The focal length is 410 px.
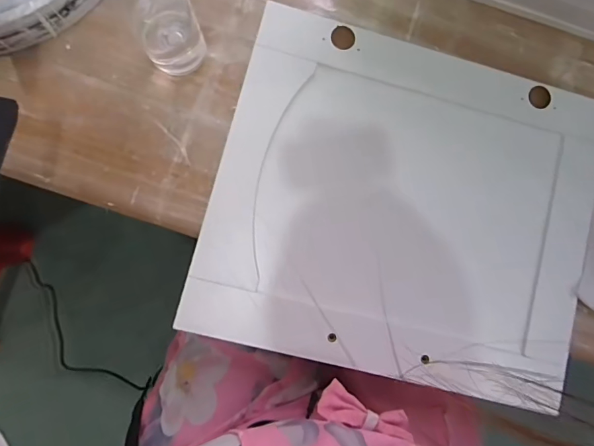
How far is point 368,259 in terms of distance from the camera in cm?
41.9

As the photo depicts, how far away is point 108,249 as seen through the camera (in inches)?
44.22

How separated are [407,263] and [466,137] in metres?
0.146

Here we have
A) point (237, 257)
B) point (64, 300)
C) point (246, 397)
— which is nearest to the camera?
point (237, 257)

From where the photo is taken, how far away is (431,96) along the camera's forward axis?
16.19 inches

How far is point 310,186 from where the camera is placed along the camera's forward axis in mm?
414

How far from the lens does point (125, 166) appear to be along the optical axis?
1.354 feet

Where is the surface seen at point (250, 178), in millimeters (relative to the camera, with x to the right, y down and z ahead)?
(-45, -45, 407)

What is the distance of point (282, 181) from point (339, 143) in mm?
70

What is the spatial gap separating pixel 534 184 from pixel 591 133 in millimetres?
85

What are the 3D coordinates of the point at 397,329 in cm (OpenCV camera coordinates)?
(10.2, 10.6, 41.6)

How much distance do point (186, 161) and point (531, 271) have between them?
0.376 metres

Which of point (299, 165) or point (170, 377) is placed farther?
point (170, 377)

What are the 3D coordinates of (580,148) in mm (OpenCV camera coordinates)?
(307, -81, 416)

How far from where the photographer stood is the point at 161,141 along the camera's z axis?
41.5 centimetres

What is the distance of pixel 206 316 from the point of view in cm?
40.1

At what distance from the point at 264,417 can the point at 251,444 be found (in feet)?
0.542

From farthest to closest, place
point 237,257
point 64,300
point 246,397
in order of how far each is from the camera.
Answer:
point 64,300 > point 246,397 > point 237,257

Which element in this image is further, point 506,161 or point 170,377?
point 170,377

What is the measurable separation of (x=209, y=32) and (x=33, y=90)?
177 mm

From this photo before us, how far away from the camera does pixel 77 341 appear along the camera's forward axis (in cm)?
110.3

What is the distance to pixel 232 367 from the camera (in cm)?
47.7

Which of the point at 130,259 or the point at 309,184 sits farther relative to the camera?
the point at 130,259
